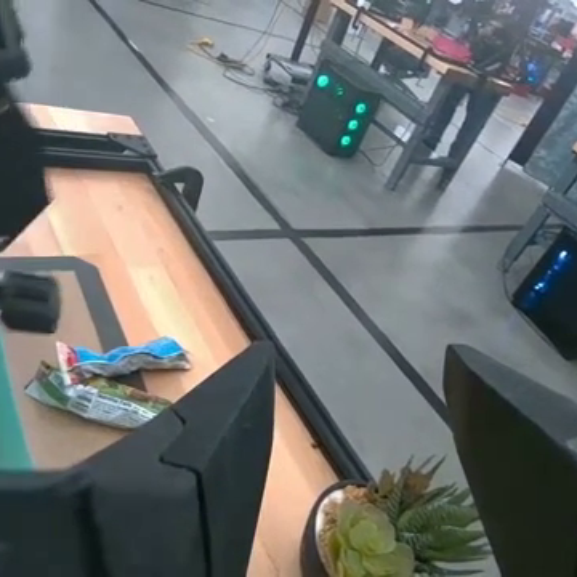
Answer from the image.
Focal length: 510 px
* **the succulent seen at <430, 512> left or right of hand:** right
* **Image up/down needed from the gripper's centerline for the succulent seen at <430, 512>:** down
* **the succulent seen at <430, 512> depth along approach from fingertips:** 0.19 metres
